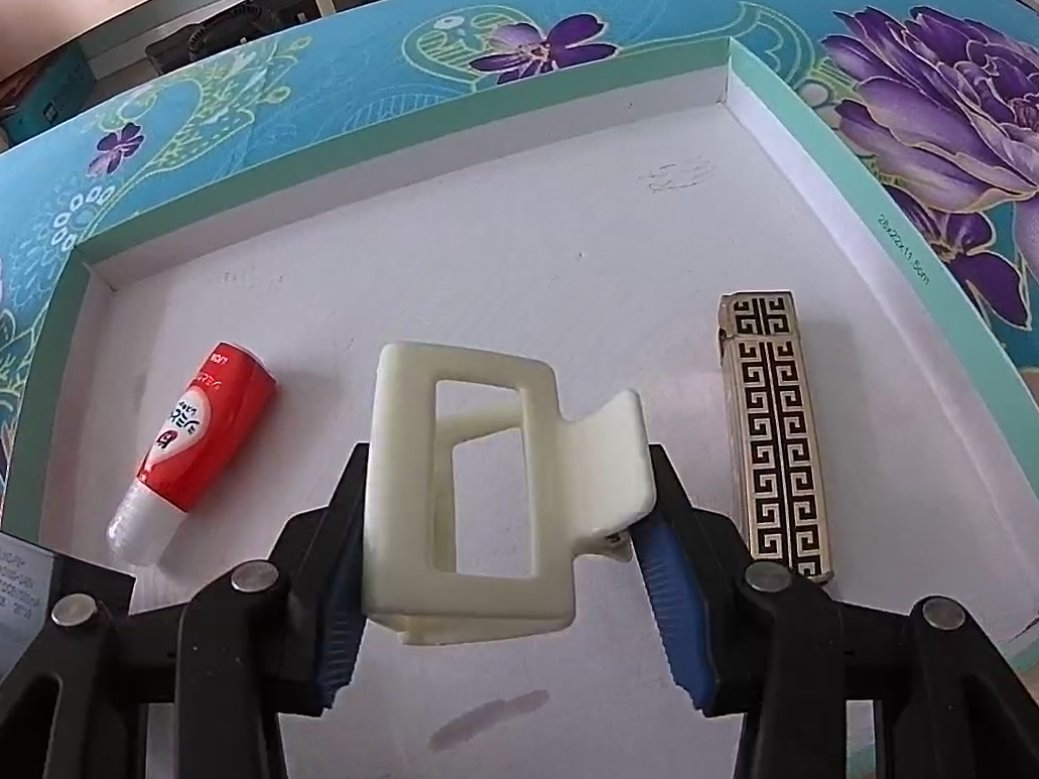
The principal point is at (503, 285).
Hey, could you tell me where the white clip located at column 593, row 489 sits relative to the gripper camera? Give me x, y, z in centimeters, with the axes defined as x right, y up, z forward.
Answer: (1.5, -3.1, 9.7)
